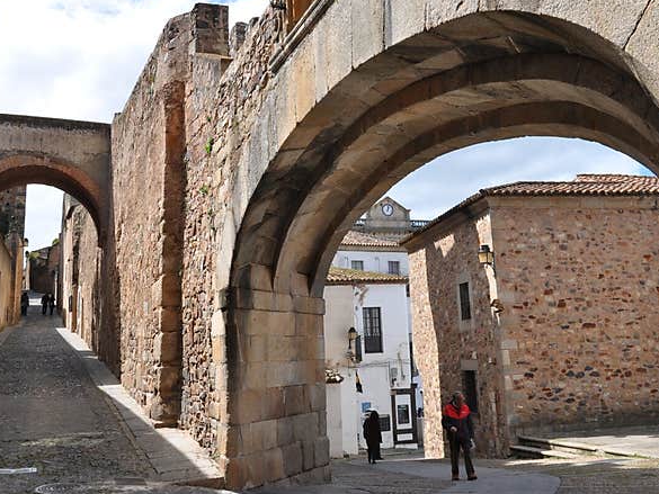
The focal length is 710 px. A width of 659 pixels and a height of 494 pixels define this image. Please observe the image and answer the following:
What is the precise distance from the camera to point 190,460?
6885 mm

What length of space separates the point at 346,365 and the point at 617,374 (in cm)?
1057

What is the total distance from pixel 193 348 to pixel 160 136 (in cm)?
294

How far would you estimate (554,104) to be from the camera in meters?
4.83

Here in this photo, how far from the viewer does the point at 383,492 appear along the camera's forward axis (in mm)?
7369

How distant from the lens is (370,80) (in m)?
4.68

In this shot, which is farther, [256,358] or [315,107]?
[256,358]

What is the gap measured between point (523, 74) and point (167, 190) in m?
5.80

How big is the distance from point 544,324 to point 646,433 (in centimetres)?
254

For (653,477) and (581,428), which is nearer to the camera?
(653,477)

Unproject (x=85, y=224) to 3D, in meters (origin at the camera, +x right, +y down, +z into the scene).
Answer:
(-7.87, -0.73, 22.87)

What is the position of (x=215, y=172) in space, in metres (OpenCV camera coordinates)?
(-1.21, -0.79, 7.51)

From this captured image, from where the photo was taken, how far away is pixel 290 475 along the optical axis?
285 inches

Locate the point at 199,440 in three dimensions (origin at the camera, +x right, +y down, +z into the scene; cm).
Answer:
(-137, 204, 761)

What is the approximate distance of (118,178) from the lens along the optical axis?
14.4 metres

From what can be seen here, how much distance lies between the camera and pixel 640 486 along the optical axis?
7.41 metres

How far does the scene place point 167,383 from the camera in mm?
8670

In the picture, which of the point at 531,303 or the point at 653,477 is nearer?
the point at 653,477

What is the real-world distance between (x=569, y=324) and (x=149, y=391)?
833 cm

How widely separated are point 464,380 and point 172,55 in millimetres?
9695

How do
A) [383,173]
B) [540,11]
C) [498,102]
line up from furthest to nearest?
[383,173] > [498,102] > [540,11]

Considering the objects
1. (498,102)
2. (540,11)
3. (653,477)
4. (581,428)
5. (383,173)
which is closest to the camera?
(540,11)

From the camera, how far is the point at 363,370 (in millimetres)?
26442
